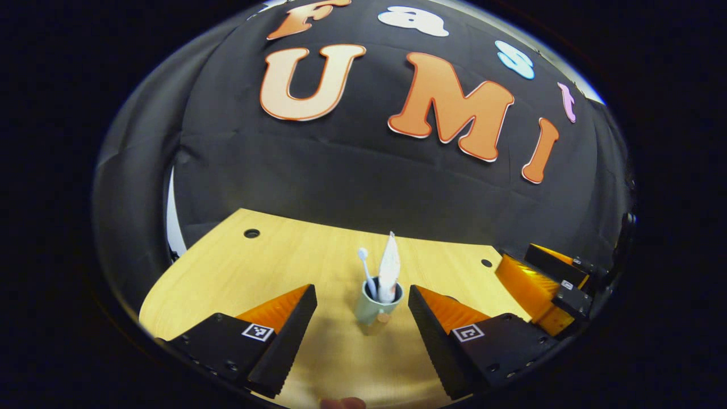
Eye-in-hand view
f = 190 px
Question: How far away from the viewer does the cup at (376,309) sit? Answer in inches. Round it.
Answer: 10 in

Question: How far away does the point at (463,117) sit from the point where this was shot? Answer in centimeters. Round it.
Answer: 42 cm

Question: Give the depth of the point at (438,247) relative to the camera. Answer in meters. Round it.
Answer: 0.64 m

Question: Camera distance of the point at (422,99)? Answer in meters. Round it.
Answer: 0.41 m

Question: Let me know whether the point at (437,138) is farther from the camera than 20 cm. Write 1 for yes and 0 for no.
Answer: 1

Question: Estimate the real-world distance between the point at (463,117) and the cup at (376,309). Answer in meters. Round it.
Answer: 0.60 m

